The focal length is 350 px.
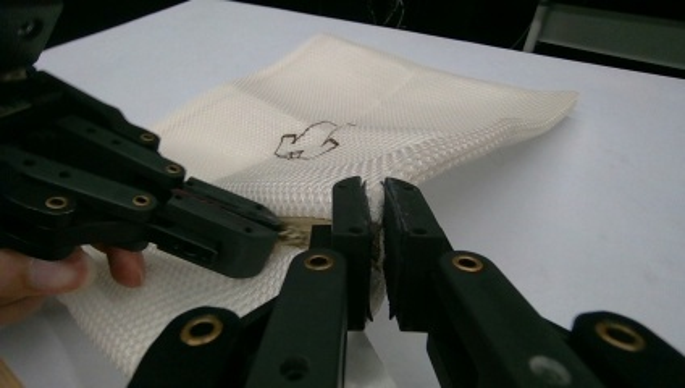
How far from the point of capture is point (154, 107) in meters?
0.351

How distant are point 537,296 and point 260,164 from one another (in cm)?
20.0

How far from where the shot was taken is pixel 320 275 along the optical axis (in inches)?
2.65

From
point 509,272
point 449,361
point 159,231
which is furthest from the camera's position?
point 509,272

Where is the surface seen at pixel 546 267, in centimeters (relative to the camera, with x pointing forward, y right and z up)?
(20.2, 11.9, -4.3)

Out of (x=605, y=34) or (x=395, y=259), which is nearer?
(x=395, y=259)

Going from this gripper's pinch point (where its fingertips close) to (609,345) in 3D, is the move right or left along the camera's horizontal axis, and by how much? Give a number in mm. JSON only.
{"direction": "right", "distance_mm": 32}

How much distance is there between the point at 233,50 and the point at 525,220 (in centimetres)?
39.0

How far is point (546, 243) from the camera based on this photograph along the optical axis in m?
0.214

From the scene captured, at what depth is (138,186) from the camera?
0.141 m

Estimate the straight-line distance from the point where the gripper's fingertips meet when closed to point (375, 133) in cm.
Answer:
17.3

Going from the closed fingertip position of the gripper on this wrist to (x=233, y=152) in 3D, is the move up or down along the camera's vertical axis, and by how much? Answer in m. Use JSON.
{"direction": "up", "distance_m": 0.040}

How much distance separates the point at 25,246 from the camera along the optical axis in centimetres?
10.4

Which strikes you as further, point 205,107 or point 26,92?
point 205,107

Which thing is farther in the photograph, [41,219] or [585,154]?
[585,154]

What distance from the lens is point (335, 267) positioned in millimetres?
70

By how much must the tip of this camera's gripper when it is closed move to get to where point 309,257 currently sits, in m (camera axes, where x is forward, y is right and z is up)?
(-0.040, -0.016, -0.007)

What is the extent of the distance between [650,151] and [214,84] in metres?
0.403

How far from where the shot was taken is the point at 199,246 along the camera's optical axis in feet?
0.364

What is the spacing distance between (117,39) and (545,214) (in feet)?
1.865

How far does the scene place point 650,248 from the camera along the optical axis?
0.210 metres

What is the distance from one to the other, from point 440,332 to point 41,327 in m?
0.218

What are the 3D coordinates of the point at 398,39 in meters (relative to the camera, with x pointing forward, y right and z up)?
(0.447, 0.072, 0.197)

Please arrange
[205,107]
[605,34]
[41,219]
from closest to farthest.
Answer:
[41,219] → [205,107] → [605,34]

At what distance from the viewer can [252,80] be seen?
0.376 meters

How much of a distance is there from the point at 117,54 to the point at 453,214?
46.9 centimetres

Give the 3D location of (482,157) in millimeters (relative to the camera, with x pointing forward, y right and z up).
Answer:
(274, 110, 28)
